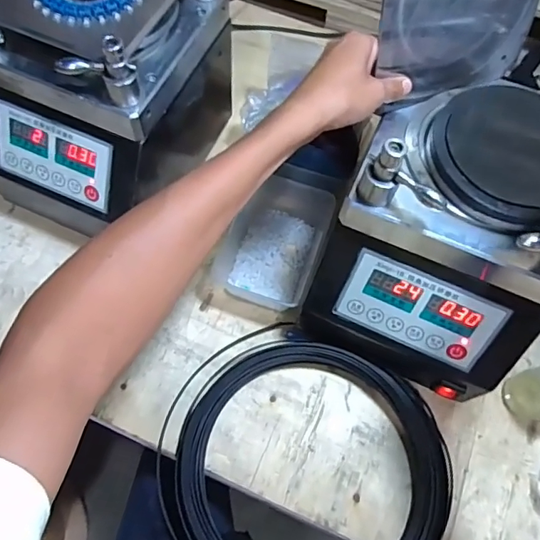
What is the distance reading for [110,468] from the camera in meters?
1.289

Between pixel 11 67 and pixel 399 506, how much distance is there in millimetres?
648

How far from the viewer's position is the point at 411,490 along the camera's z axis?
559mm

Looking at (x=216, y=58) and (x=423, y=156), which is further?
(x=216, y=58)

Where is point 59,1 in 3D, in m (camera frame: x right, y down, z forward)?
(-0.208, -0.266, 0.459)

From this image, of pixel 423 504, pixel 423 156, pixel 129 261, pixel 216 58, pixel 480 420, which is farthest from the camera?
pixel 216 58

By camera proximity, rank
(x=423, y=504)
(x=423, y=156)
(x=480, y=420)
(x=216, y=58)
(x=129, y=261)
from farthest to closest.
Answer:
(x=216, y=58)
(x=480, y=420)
(x=423, y=504)
(x=423, y=156)
(x=129, y=261)

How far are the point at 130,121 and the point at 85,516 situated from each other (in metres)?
1.153

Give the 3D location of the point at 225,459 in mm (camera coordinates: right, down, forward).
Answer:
(-53, 222, 560)

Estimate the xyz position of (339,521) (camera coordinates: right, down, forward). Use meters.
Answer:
(0.077, 0.283, 0.541)

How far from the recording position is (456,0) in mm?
421

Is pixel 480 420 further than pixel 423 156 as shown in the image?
Yes

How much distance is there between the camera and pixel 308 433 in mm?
578

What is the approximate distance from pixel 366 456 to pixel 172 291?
364mm

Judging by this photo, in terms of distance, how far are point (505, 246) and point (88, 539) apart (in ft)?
4.138

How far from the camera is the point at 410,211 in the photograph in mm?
435

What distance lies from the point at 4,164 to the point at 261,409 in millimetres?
433

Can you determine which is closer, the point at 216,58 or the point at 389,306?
the point at 389,306

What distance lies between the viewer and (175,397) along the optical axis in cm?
58.4

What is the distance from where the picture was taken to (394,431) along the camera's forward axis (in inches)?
23.05

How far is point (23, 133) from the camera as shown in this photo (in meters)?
0.537

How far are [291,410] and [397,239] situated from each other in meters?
0.259

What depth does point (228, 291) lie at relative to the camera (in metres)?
0.638
